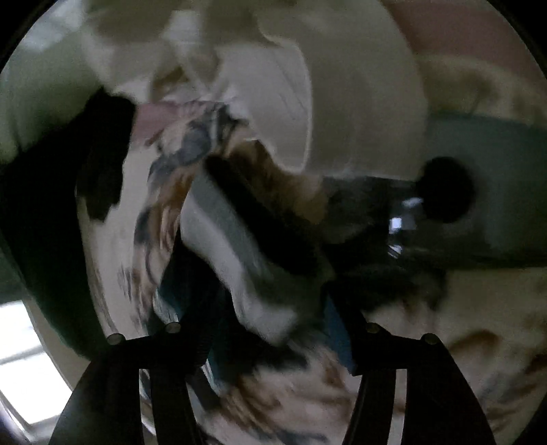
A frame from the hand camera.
> Which would the camera see as farther away: the spot at pixel <199, 348> or the spot at pixel <156, 392>?
Options: the spot at pixel <156, 392> | the spot at pixel <199, 348>
the spot at pixel <199, 348>
> Give me the depth of the spot at pixel <155, 370>.
Options: 17.7 centimetres | 2.7 centimetres | 9.5 centimetres | 5.1 centimetres
5.1 centimetres
> What distance is the spot at pixel <180, 402> from the camera at?
Options: 2.3 centimetres | 4.2 centimetres | 13.1 centimetres | 7.4 centimetres
4.2 centimetres
> The spot at pixel <199, 348> and the spot at pixel <180, 402>: distance?
Options: 1.4 centimetres | 5.5 centimetres | 11.2 centimetres | 2.7 centimetres
2.7 centimetres
